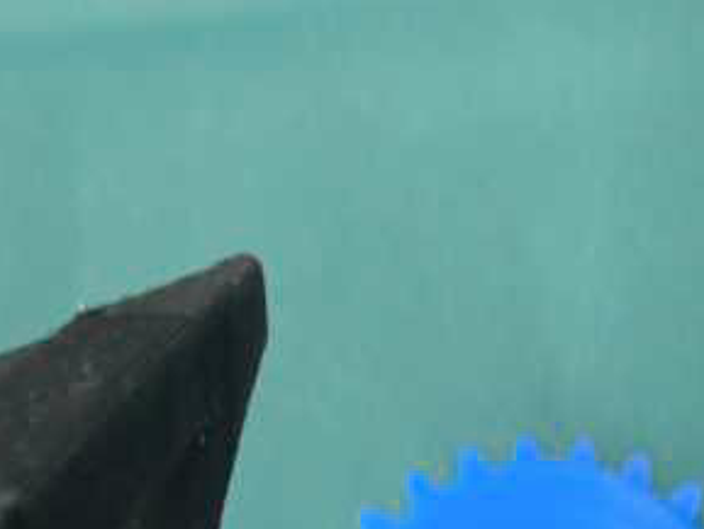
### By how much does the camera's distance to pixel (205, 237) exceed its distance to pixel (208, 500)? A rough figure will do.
177 millimeters.

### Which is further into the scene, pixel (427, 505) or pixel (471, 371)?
Pixel (471, 371) is the farther one.

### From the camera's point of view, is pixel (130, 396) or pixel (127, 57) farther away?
Looks like pixel (127, 57).

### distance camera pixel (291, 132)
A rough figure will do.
335 millimeters.

